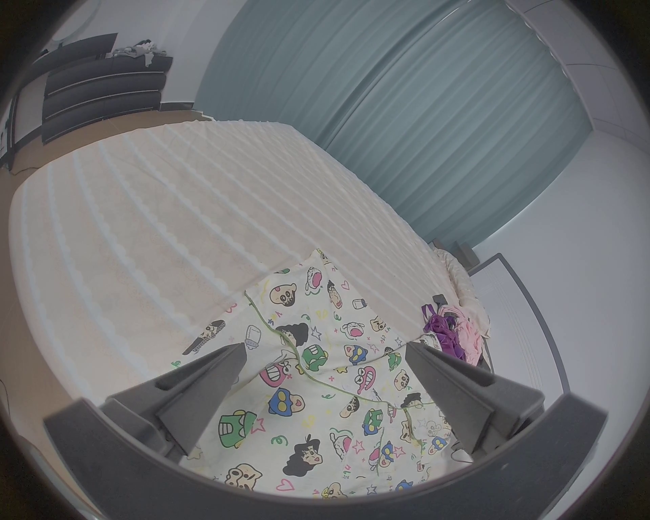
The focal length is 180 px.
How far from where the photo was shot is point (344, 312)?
1.182 ft

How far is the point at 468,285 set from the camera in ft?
3.33

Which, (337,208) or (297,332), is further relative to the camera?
(337,208)

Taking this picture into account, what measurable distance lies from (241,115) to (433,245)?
7.461 feet

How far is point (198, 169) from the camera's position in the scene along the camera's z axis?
338 millimetres

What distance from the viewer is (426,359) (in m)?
0.07

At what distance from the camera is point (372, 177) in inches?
54.21

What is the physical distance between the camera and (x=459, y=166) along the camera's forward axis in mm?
1106

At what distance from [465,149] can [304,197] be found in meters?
1.45

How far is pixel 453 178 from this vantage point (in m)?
1.17

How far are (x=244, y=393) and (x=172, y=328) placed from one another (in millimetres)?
120

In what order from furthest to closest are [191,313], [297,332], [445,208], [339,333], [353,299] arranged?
[445,208] → [353,299] → [339,333] → [297,332] → [191,313]

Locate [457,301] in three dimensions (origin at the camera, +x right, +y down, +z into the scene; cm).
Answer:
(81.4, 25.5, 89.6)

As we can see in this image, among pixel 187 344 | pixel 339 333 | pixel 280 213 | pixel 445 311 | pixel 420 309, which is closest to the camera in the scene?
pixel 187 344

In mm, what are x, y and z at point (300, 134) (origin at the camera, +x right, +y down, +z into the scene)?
(-162, -844, 1024)

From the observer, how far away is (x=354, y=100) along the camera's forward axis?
1.05m

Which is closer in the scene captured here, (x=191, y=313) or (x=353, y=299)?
(x=191, y=313)

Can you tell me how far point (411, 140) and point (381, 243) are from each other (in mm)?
1067

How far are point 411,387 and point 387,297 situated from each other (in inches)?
9.69

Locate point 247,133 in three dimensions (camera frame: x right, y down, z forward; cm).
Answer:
(-32.6, -53.7, 60.9)

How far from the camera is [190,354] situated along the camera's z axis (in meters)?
0.16

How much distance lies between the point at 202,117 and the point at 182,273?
2.08 metres

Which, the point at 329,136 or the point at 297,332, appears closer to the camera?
the point at 297,332
